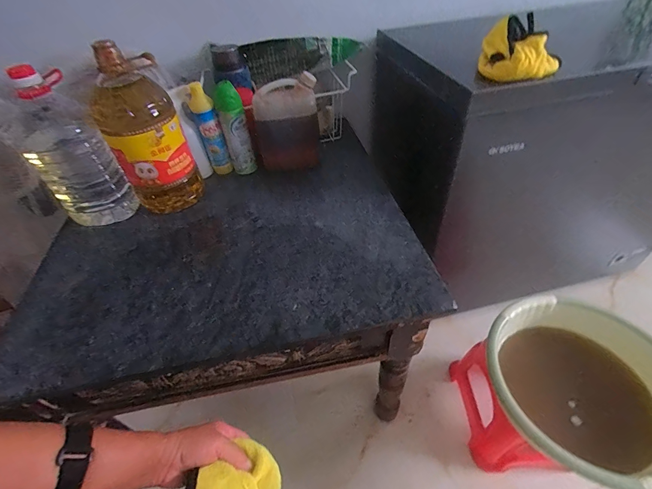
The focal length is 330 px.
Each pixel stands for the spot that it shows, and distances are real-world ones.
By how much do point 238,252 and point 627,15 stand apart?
1.692 metres

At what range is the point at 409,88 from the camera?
1.003 metres

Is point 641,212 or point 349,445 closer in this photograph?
point 349,445

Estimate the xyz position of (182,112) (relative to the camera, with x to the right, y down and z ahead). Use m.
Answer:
(-0.409, -0.377, 0.931)

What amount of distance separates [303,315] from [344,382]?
600 millimetres

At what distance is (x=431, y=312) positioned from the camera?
0.569m

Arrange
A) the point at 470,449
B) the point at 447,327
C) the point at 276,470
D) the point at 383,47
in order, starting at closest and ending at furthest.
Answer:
the point at 276,470 → the point at 470,449 → the point at 383,47 → the point at 447,327

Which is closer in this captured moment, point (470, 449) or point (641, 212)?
point (470, 449)

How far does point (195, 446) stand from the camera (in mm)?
376

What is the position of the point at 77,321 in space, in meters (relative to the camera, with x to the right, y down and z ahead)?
(-0.470, 0.145, 0.619)

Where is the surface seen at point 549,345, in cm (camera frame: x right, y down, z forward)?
(51.6, 23.4, 75.4)

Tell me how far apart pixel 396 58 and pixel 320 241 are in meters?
0.678

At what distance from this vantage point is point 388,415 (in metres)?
0.988

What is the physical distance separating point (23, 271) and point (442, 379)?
4.538 ft

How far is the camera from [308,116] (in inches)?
34.13

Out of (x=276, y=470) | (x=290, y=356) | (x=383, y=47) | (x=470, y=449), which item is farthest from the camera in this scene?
(x=383, y=47)

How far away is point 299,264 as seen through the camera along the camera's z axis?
26.28 inches

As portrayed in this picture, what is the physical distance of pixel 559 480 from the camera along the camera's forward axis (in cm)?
84.0

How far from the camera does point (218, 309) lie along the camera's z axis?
1.963 feet

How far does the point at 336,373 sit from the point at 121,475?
80.4cm

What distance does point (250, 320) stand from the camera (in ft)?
1.876

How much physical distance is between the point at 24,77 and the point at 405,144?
0.933 meters
